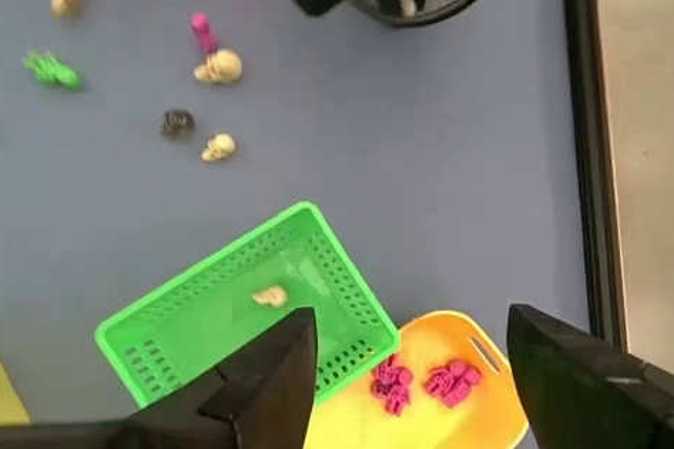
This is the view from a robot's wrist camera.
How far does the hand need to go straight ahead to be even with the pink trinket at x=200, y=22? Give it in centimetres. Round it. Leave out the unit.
26
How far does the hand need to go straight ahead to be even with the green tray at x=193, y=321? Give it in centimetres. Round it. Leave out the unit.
19
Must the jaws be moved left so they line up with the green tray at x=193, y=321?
Yes.
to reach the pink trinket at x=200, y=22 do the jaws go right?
No.
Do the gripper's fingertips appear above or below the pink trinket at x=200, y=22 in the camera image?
Below.
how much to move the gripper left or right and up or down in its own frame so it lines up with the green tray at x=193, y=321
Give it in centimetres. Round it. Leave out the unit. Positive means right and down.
(-13, 10)
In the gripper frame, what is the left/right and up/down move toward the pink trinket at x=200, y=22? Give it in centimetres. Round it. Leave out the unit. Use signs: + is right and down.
(-13, -9)
